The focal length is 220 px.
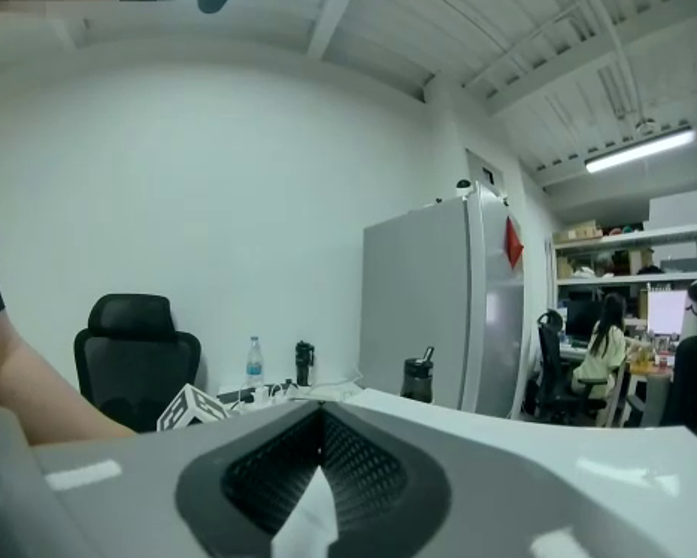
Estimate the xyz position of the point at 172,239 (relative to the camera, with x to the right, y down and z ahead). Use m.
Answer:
(-0.733, -0.177, 0.778)

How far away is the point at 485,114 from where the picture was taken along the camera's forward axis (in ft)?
5.182

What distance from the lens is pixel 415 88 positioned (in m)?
1.571

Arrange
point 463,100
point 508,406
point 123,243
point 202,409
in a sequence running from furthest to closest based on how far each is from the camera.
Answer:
point 463,100 → point 508,406 → point 123,243 → point 202,409

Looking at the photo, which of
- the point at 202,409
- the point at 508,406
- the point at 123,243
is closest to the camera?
the point at 202,409

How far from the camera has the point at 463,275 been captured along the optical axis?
655mm

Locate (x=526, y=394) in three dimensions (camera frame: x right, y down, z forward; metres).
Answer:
(1.819, 1.126, 1.822)

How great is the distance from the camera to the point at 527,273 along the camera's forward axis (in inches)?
62.83

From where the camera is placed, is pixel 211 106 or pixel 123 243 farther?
pixel 211 106

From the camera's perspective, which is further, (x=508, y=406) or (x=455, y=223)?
(x=508, y=406)

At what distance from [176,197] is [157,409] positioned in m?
0.880

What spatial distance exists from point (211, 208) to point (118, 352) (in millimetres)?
711

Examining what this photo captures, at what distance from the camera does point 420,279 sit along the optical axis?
789 mm

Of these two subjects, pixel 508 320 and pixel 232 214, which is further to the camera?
pixel 232 214

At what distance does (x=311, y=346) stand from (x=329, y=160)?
3.120 ft

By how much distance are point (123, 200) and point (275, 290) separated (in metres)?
0.812

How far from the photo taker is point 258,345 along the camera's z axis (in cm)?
90.4

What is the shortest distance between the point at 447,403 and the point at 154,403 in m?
1.047

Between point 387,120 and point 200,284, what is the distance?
1483mm

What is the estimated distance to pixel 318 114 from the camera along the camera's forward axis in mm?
1121

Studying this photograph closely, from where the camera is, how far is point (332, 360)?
1.053 m

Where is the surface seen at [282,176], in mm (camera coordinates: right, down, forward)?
(-308, -497, 1009)

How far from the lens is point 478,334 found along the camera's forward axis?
0.595 m
